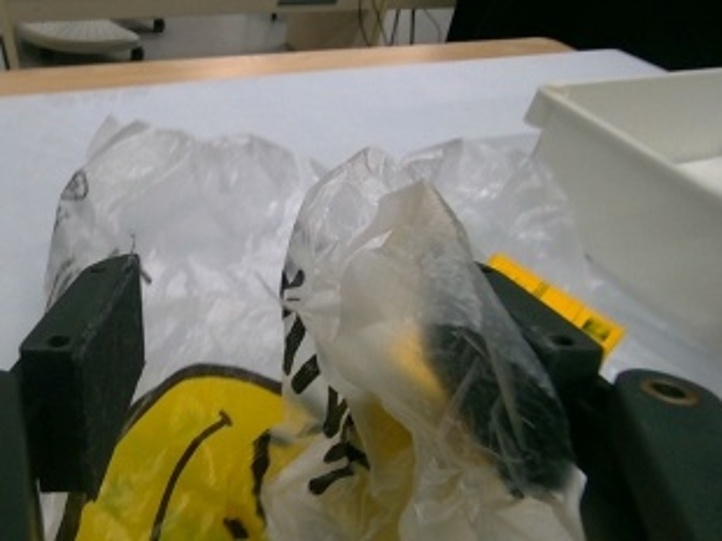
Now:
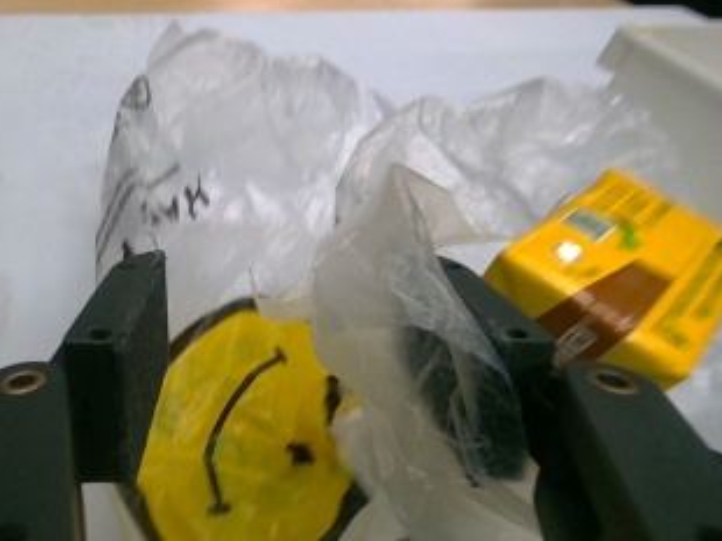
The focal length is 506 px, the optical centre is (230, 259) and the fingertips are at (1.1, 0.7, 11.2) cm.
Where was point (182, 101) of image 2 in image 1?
[118, 189]
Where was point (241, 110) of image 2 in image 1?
[175, 192]
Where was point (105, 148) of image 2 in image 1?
[49, 238]
